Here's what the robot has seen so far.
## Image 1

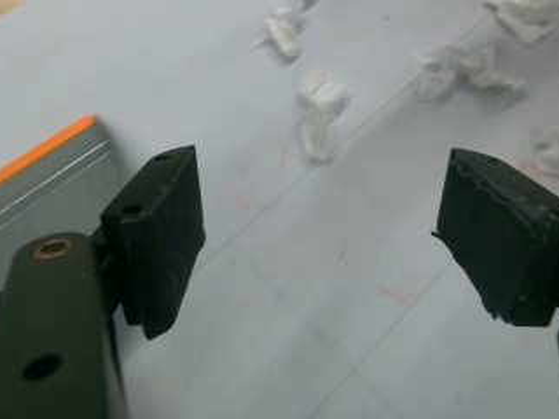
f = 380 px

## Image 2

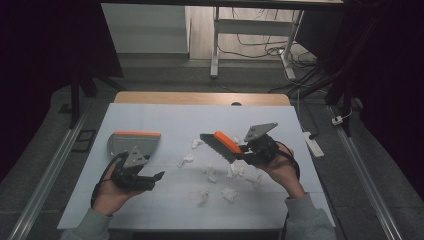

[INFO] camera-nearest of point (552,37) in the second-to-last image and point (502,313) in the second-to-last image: point (502,313) in the second-to-last image
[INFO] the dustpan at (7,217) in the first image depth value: 23.5 centimeters
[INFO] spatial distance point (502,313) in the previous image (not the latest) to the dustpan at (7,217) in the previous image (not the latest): 26.2 centimeters
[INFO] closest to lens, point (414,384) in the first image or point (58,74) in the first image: point (414,384) in the first image
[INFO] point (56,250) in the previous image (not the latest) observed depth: 7.8 centimeters
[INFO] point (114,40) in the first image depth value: 29.8 centimeters
